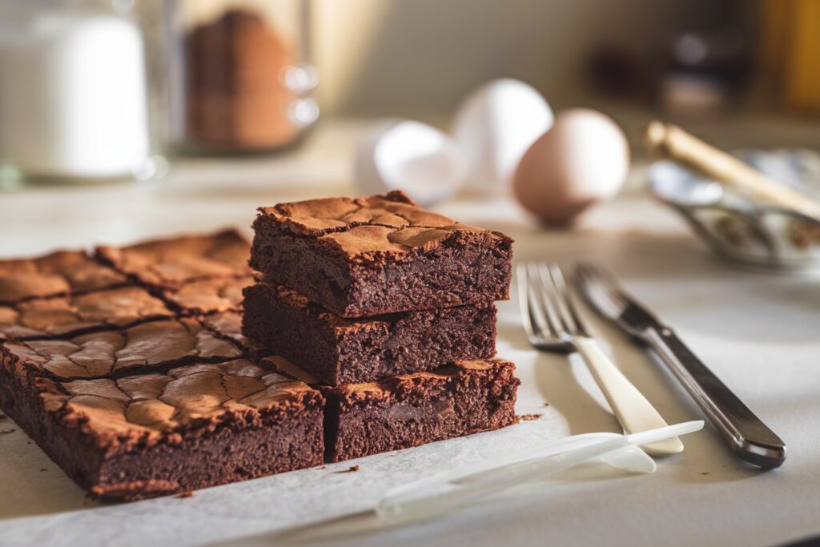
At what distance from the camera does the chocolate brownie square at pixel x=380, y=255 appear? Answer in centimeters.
46.1 cm

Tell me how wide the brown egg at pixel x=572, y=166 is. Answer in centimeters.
4.0 cm

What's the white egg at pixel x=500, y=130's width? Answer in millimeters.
40 mm

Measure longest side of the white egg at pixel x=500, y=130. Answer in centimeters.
5.8 cm

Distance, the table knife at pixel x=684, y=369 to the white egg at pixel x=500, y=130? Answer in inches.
10.6 in

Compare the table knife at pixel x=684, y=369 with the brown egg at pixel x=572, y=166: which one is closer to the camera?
The table knife

